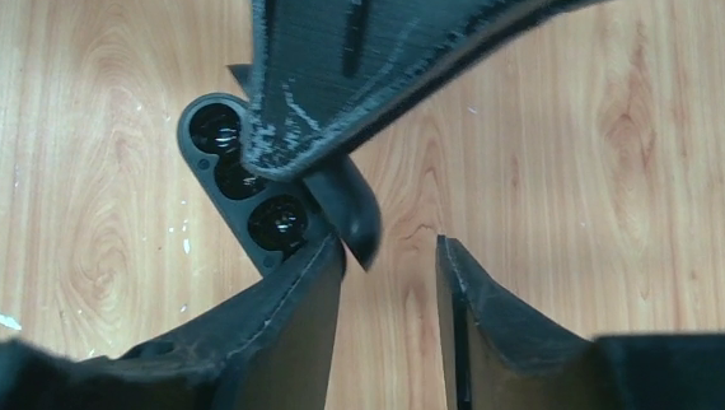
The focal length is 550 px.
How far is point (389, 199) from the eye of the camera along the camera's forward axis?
1.254 feet

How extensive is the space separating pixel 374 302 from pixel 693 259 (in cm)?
27.8

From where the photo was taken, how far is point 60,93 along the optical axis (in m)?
0.34

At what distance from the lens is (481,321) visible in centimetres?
8.6

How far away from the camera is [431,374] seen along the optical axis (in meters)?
0.38

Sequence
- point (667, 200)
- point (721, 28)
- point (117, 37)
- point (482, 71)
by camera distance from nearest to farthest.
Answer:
point (117, 37) < point (482, 71) < point (667, 200) < point (721, 28)

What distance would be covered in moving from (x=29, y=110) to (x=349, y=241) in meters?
0.29

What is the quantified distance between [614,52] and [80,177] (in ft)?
1.34

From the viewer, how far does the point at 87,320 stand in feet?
1.10

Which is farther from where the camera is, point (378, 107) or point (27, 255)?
point (27, 255)

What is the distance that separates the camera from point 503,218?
0.40 metres

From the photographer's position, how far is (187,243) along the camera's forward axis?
13.80 inches

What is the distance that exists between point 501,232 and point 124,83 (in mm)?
274

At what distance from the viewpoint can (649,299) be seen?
0.42 m

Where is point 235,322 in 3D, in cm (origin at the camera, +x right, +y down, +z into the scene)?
(-2.0, 1.9, 8.9)

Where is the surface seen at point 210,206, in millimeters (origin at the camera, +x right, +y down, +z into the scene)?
(-95, 1, 355)

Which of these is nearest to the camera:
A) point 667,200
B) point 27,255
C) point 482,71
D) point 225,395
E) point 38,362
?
point 38,362

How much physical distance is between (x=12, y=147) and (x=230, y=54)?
0.454ft

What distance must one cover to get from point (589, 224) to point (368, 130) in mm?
343

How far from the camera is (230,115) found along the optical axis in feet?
0.52

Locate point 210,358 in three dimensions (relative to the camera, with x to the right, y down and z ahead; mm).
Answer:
(-19, 19, 71)

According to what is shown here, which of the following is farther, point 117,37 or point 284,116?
point 117,37

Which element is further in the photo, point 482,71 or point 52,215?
point 482,71
